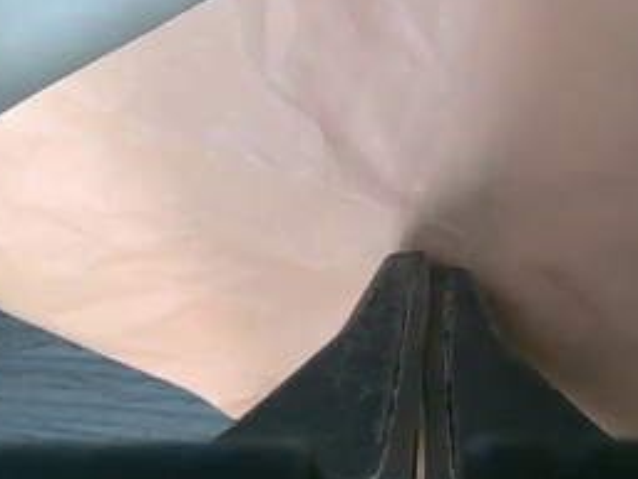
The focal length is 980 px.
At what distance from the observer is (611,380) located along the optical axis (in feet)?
0.456

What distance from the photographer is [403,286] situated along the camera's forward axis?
0.429ft

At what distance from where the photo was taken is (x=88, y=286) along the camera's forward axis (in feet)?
0.605

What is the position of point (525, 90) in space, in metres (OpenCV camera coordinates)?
(0.027, -0.020, 0.126)

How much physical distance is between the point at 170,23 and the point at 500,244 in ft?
0.205

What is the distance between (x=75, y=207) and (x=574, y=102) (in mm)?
94

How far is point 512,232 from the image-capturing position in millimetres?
136

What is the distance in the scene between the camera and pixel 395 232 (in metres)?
0.149

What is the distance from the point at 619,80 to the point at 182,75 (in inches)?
2.82

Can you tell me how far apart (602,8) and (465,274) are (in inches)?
1.67

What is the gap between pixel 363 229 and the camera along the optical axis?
152mm

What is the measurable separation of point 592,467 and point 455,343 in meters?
0.073

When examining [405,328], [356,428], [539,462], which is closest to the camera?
[539,462]

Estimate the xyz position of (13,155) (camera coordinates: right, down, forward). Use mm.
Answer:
(-53, -15, 179)

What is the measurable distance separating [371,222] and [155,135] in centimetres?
4.1

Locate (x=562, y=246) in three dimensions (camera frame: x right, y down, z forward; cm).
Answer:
(3.4, 0.1, 13.2)

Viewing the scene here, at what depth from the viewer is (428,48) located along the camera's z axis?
0.132 metres

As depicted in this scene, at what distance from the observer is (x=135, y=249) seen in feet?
0.575

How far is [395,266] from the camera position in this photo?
5.57 inches

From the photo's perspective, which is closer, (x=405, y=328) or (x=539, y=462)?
(x=539, y=462)

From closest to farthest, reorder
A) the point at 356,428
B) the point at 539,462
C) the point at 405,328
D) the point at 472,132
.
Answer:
the point at 539,462, the point at 356,428, the point at 405,328, the point at 472,132
